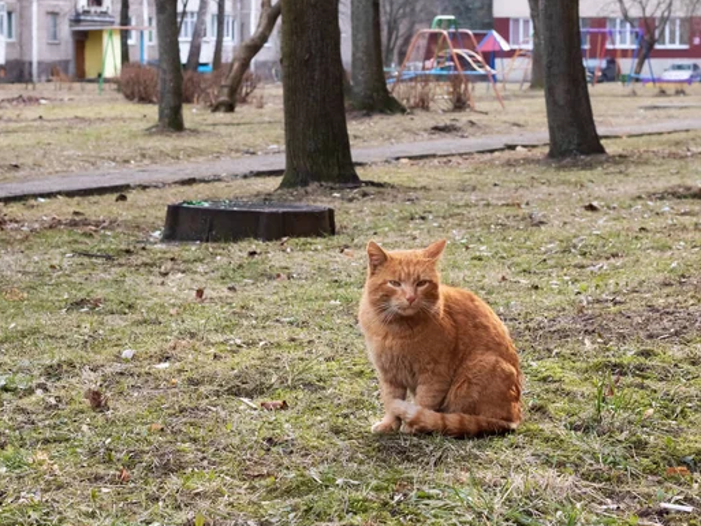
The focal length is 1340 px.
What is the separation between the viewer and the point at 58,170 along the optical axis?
672 inches

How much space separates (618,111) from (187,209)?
76.9 ft

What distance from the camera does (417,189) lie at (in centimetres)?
1471

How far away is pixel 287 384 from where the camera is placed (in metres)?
5.92

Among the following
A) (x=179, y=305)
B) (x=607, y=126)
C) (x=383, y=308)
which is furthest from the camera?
(x=607, y=126)

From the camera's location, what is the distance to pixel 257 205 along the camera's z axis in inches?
443

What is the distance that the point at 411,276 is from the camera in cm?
480

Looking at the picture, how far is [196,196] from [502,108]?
20.2 metres

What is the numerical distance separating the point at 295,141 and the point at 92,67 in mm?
55622

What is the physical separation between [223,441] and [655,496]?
1.60m

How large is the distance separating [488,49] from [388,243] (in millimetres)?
39385

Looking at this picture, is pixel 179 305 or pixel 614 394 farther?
pixel 179 305

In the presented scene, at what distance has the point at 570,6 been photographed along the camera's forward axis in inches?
696

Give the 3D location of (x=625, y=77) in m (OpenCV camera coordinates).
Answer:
(12.80, -8.66, 62.43)

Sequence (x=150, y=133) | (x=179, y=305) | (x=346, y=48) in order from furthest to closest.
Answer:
(x=346, y=48), (x=150, y=133), (x=179, y=305)

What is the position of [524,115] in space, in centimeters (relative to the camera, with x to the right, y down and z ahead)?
(393, -334, 3033)

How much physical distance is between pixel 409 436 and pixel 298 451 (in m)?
0.41

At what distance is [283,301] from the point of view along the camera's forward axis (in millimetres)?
8046

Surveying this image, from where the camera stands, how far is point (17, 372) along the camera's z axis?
6.20m

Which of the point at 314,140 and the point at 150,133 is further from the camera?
the point at 150,133

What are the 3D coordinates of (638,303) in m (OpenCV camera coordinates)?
(1.63, 0.23, 7.57)

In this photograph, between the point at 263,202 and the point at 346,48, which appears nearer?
the point at 263,202

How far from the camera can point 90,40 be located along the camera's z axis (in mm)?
67300
